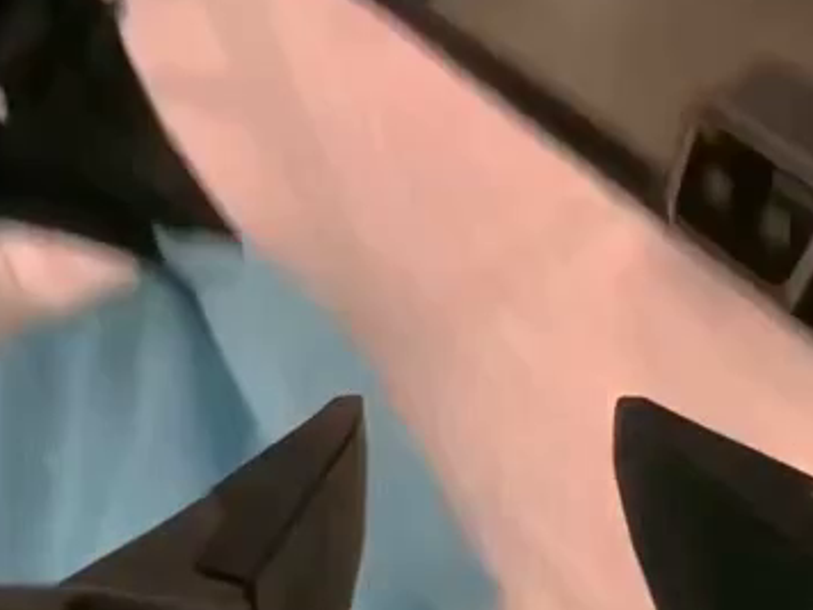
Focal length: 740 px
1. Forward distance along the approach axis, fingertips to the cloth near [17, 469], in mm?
80 mm
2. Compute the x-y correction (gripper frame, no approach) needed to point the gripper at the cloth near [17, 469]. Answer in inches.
Left: 4.9 in, down: 2.2 in
